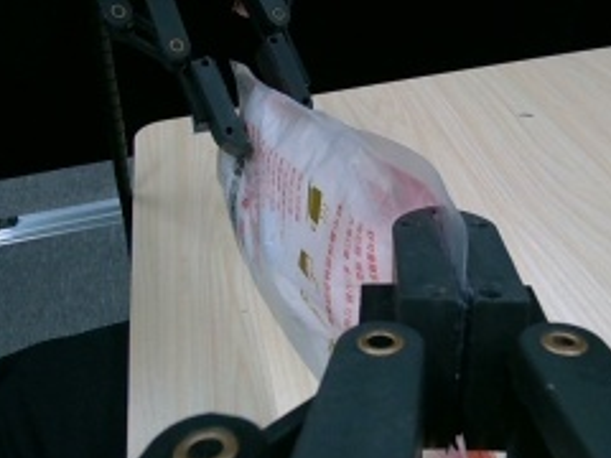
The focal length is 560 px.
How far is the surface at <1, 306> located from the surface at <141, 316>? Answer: 1020 mm
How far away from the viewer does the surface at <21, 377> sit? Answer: 451 mm
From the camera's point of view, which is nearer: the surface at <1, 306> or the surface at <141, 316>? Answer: the surface at <141, 316>
